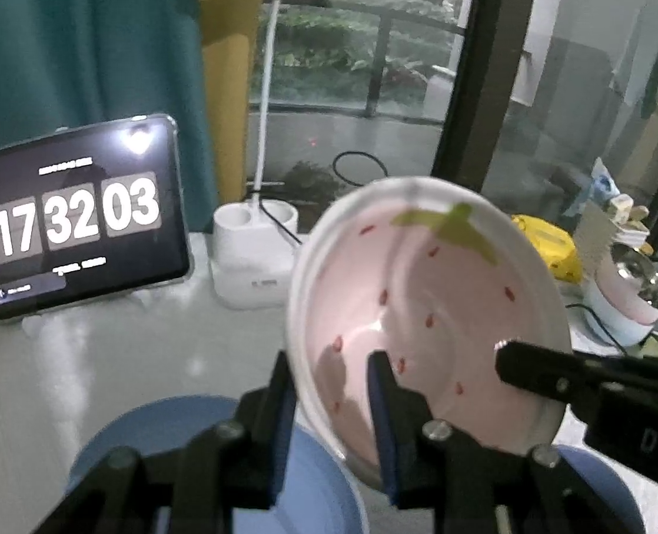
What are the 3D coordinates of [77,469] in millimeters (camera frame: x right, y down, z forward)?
(-166, 133, 167)

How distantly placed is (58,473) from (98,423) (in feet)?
0.195

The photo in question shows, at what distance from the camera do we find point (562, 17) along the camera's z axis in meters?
0.401

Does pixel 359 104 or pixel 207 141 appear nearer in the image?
pixel 207 141

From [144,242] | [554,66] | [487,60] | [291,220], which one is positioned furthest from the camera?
[554,66]

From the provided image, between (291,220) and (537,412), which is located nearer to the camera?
(537,412)

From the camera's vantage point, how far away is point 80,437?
0.709ft

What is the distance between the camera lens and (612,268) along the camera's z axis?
1.099ft

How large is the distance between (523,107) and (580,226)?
0.224 m

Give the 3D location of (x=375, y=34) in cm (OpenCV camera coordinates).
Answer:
(6.5, -33.0, 43.4)

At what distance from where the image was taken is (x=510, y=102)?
0.506 metres

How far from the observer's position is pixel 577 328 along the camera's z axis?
394 mm

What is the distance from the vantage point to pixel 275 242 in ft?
1.247

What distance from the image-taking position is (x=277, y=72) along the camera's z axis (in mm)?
444

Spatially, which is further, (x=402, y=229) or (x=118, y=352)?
(x=118, y=352)

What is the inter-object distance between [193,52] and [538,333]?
343mm

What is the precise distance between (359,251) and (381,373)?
57 mm

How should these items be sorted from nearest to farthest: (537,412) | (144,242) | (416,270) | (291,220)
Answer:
(537,412) < (416,270) < (144,242) < (291,220)

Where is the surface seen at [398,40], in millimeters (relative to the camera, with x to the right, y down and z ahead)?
(100, -331, 444)

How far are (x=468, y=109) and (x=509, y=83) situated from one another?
82 mm

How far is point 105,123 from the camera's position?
0.295 meters

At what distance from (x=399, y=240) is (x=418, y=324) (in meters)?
0.043

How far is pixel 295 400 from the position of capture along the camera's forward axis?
0.342 ft
